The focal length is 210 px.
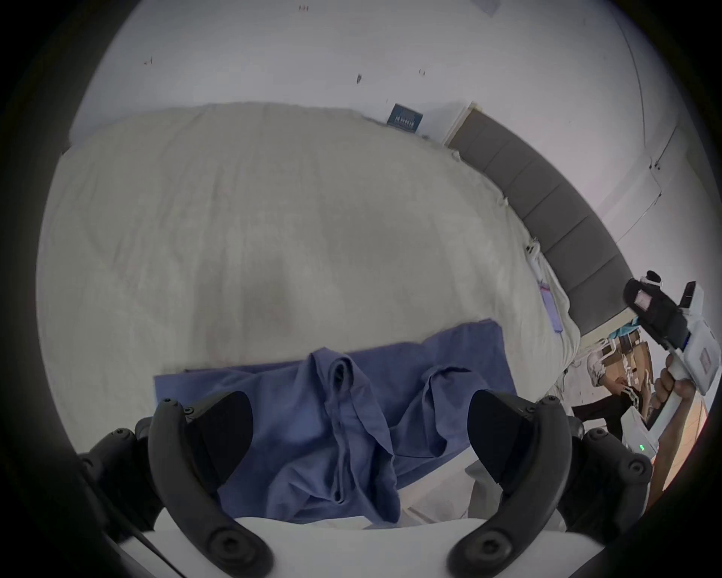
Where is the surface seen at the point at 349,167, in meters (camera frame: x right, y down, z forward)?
(-0.027, -0.266, 0.414)

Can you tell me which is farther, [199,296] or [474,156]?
[474,156]

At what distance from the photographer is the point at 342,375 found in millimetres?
184

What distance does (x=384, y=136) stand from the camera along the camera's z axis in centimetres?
63.7

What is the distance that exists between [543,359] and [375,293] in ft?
1.462

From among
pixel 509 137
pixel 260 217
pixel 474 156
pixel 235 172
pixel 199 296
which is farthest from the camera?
pixel 474 156

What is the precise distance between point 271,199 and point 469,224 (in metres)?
0.460

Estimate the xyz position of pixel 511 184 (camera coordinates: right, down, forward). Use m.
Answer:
(0.609, -0.429, 0.661)

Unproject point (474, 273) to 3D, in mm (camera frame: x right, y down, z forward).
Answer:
(228, -34, 395)

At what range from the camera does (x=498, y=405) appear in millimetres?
64

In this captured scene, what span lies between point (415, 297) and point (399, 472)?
0.226 meters

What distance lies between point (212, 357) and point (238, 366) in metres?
0.029

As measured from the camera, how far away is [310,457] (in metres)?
0.149

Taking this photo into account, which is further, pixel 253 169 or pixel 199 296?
pixel 253 169

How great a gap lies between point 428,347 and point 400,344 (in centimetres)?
4.0

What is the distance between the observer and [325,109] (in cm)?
67.6

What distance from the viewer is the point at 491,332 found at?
12.13 inches

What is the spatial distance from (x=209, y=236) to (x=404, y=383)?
29.8 centimetres

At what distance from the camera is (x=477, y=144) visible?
768mm

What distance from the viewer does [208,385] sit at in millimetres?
147

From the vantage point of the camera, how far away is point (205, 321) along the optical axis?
0.180 metres

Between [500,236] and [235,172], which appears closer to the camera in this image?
[235,172]

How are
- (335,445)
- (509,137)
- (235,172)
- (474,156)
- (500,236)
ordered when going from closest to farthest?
(335,445) → (235,172) → (500,236) → (509,137) → (474,156)
